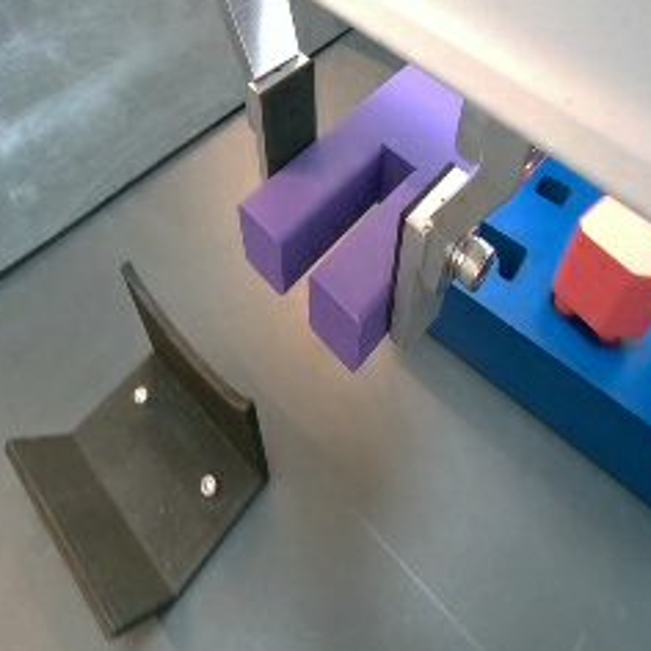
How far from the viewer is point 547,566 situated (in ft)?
0.840

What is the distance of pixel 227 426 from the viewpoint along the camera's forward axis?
271mm

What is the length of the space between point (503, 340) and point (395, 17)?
0.241m

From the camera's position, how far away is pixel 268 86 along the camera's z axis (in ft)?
0.444

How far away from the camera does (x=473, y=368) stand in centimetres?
32.3

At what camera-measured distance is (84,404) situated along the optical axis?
0.312 meters

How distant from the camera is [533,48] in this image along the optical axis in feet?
0.212

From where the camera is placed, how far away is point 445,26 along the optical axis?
0.074 m

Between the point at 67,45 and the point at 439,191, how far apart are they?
1.415ft

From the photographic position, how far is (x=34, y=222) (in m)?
0.379

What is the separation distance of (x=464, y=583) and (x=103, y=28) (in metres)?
0.474

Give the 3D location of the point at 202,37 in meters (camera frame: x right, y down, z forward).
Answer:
(-0.133, -0.234, 0.467)

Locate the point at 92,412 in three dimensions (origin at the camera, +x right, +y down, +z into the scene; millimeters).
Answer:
(-164, 46, 301)

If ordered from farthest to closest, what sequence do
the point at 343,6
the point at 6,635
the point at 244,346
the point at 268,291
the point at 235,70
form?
the point at 235,70, the point at 268,291, the point at 244,346, the point at 6,635, the point at 343,6

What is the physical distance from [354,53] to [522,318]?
14.78 inches

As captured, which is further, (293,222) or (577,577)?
(577,577)

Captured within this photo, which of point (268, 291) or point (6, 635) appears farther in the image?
point (268, 291)

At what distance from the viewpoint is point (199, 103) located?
462 millimetres

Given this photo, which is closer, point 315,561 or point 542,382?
point 315,561

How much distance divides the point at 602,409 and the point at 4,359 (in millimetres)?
426

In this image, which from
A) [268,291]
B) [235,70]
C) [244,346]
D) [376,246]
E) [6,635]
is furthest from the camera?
[235,70]

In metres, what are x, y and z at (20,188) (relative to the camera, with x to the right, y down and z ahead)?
(-0.267, -0.090, 0.375)

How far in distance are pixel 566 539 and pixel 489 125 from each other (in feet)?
0.810
